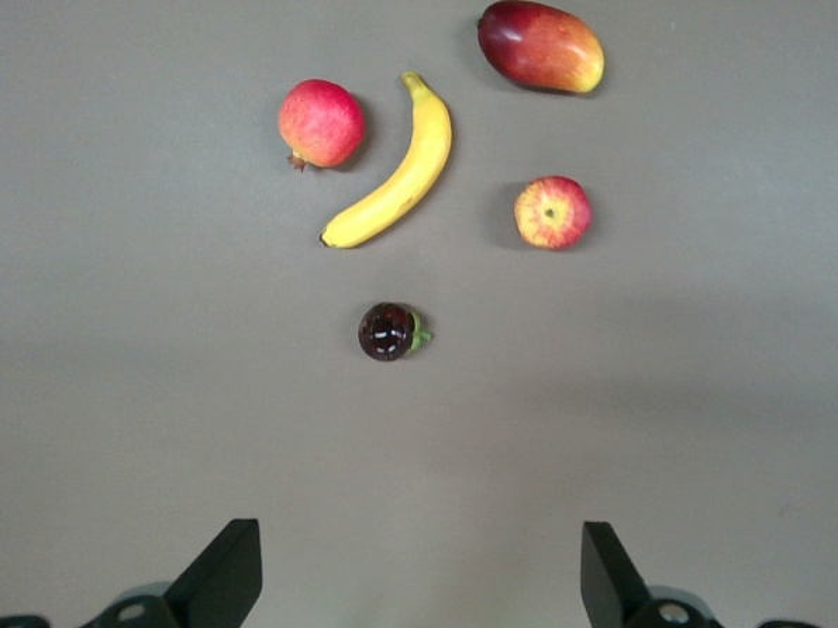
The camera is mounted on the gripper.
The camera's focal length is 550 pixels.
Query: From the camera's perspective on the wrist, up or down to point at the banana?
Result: Up
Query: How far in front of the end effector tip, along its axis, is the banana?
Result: 15.3 inches
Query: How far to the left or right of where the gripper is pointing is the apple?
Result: 3.9 inches to the right
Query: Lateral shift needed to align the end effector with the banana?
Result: 1.7 inches to the left
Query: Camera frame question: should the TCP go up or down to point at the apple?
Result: Up
